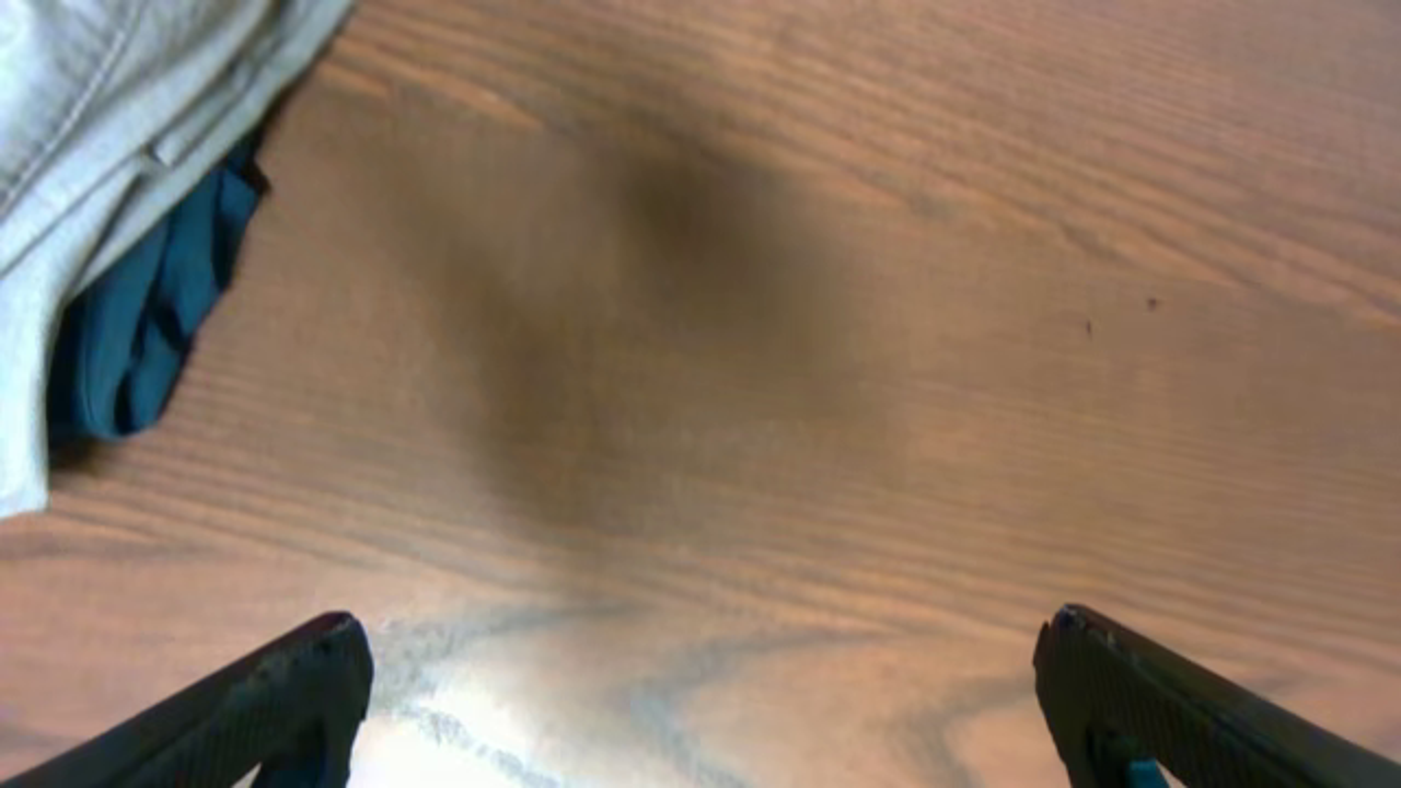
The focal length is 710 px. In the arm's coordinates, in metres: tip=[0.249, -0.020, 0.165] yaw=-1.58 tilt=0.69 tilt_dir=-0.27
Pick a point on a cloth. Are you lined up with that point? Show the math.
Cloth: at (134, 318)
Where the gripper would land if lowered straight down: (600, 579)
Gap right in the picture ≈ -0.153 m
Gap up in the picture ≈ 0.081 m
Picture right, in the arm's axes = (cos(yaw), sin(yaw)) = (cos(-1.58), sin(-1.58)) = (-0.009, -1.000)
Picture up, in the arm's axes = (-sin(yaw), cos(yaw)) = (1.000, -0.009)
Move = gap right × picture right + gap up × picture up = -0.153 × (-0.009, -1.000) + 0.081 × (1.000, -0.009) = (0.082, 0.152) m
Goal = tip + move = (0.249, -0.020) + (0.082, 0.152) = (0.331, 0.132) m
Distance to move = √(0.082² + 0.152²) = 0.173 m
Lined up (within 0.02 m)? 0.173 ≥ 0.02, so no
